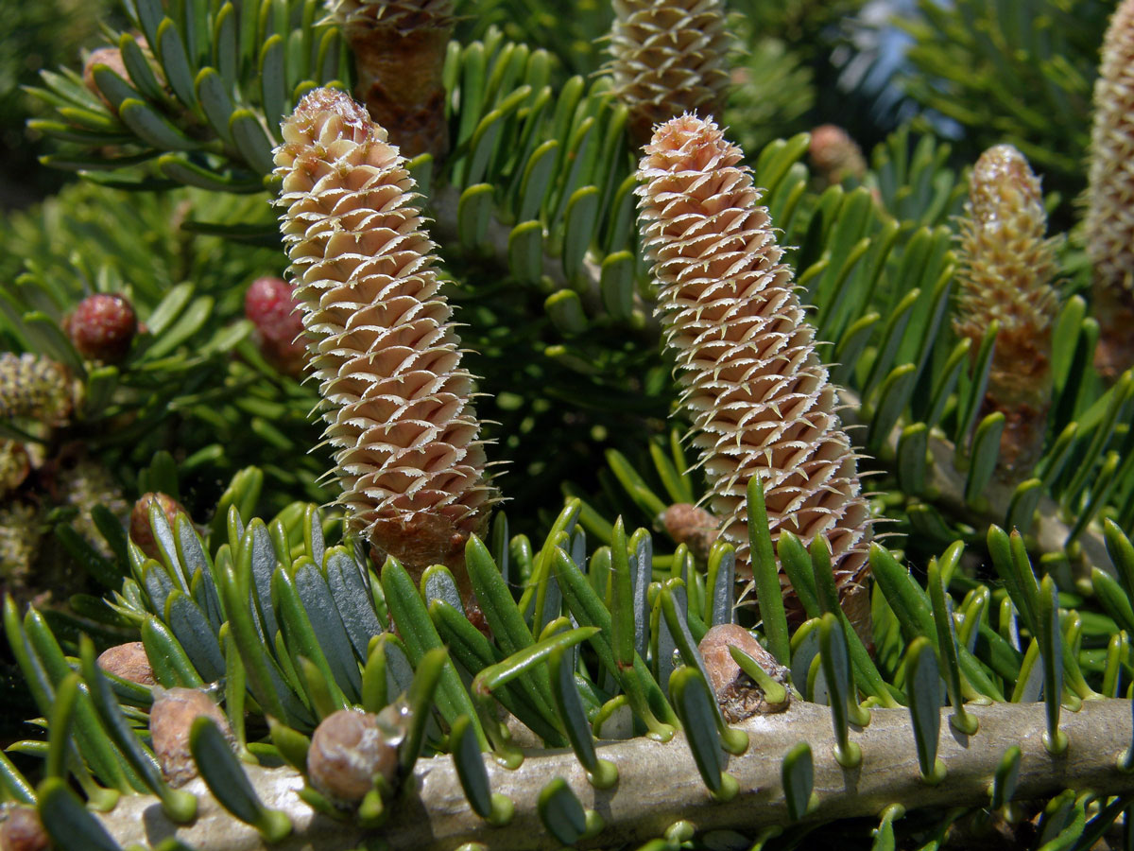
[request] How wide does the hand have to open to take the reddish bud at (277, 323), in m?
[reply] Around 0.007 meters across.
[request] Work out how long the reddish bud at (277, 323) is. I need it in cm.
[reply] Roughly 1.4 centimeters at its longest.
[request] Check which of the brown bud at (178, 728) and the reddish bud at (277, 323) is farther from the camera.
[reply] The reddish bud is farther.
